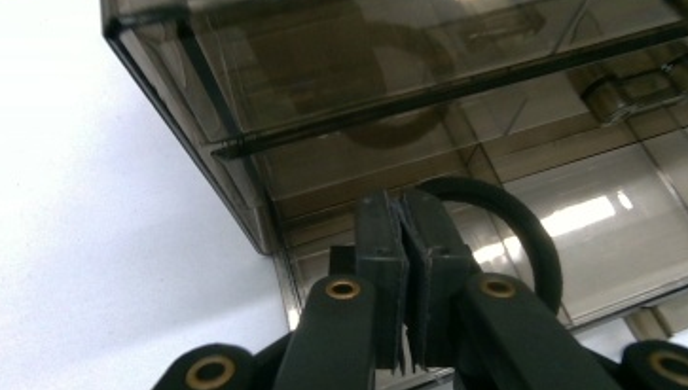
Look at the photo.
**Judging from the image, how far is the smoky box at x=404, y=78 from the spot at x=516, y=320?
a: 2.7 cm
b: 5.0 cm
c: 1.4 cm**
b

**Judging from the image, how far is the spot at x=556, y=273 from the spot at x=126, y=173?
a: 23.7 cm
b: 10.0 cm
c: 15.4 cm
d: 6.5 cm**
c

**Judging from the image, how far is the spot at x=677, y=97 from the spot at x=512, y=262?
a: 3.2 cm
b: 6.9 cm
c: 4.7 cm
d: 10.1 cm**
b

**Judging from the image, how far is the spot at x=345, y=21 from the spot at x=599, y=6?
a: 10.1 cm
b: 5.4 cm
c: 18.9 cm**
b

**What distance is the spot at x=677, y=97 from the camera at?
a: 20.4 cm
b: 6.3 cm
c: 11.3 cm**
c

